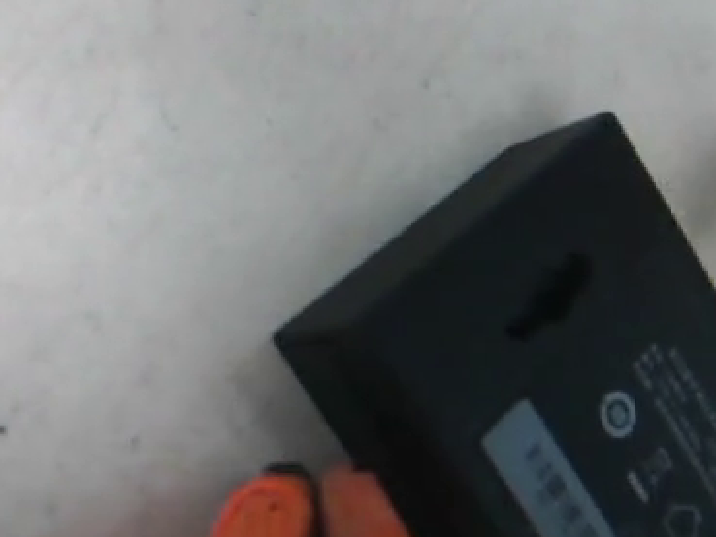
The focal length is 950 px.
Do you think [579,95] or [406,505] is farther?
[579,95]

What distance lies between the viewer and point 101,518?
0.372 ft

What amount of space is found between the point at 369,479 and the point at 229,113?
0.172ft

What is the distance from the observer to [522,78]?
0.509 feet

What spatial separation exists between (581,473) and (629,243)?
0.031m

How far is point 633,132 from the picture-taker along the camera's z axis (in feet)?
0.544

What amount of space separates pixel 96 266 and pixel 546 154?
0.060 meters

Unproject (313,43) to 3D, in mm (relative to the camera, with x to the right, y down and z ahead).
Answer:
(-6, -32, 137)

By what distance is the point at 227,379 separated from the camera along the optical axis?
0.124 m

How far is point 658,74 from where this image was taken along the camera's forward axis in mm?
171

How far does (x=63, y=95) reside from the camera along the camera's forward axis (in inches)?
4.64

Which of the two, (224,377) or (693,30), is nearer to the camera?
(224,377)

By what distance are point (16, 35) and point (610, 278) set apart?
0.080 metres

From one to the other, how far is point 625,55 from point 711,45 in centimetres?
2.1

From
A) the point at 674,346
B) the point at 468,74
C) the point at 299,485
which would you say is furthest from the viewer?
the point at 468,74

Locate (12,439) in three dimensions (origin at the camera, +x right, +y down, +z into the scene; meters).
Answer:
(-0.040, 0.020, 0.110)

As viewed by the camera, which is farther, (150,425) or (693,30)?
(693,30)

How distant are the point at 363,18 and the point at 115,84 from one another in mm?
40

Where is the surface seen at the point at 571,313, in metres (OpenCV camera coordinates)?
(0.026, 0.006, 0.120)

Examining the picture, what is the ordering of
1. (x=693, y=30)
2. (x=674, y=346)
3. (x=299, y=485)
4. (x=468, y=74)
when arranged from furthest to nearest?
(x=693, y=30) → (x=468, y=74) → (x=674, y=346) → (x=299, y=485)

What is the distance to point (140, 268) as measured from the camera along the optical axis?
0.120 metres

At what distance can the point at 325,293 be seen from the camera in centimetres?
13.1

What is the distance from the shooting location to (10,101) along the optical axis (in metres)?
0.115
